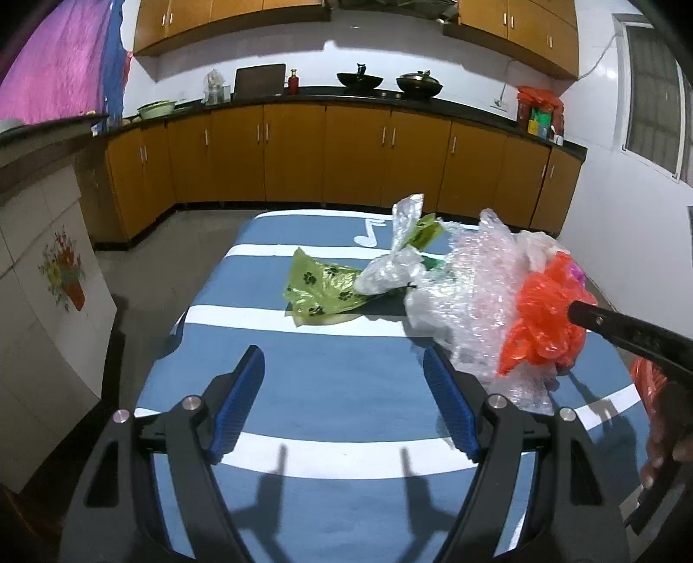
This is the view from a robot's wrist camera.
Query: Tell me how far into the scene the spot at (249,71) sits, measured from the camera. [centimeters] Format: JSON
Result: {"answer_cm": 144.2}
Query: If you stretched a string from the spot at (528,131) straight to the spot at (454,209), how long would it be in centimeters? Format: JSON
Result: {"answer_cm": 101.8}
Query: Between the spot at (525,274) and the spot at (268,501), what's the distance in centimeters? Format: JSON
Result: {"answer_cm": 25.8}
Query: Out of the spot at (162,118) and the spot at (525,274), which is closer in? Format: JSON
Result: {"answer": "spot at (525,274)"}
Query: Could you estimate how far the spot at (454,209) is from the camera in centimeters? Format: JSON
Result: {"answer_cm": 161.2}
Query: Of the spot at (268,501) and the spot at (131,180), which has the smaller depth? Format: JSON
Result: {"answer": "spot at (268,501)"}
